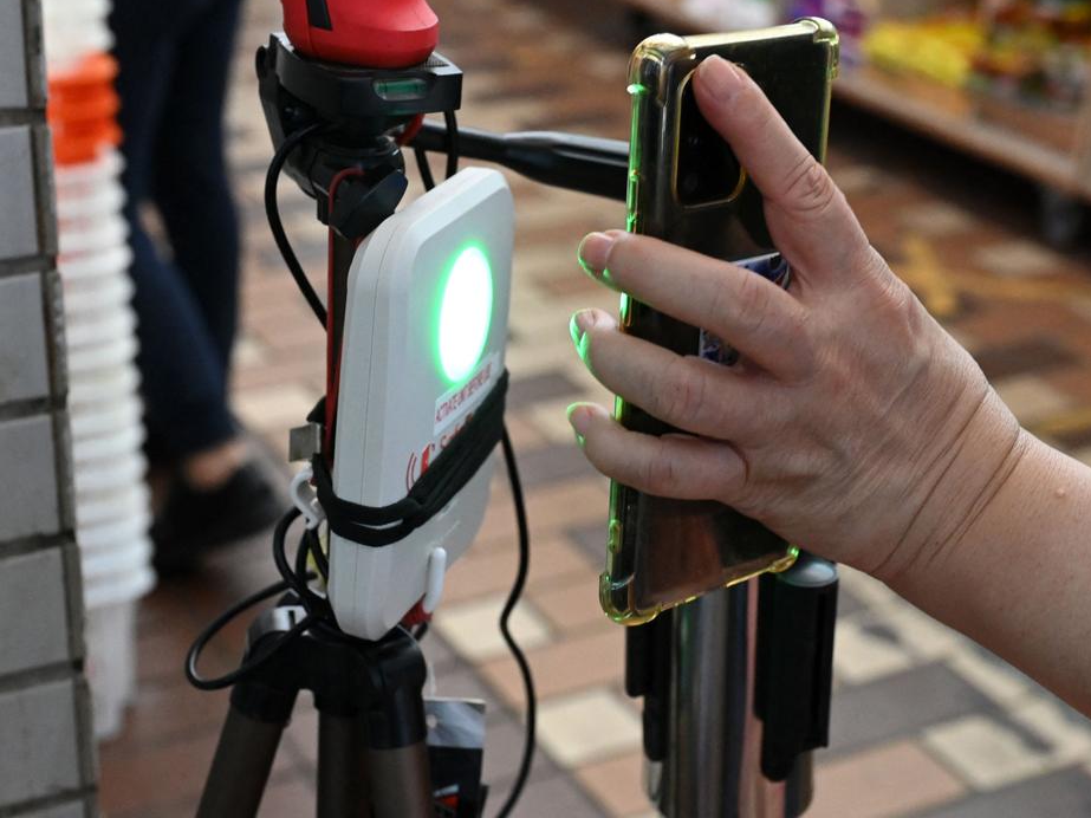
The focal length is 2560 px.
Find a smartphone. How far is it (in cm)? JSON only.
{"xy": [712, 226], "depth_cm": 71.7}
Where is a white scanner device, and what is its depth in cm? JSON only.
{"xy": [417, 385], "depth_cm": 73.4}
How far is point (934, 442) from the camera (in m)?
0.768
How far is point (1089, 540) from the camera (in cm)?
78.7
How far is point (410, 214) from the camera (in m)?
0.723
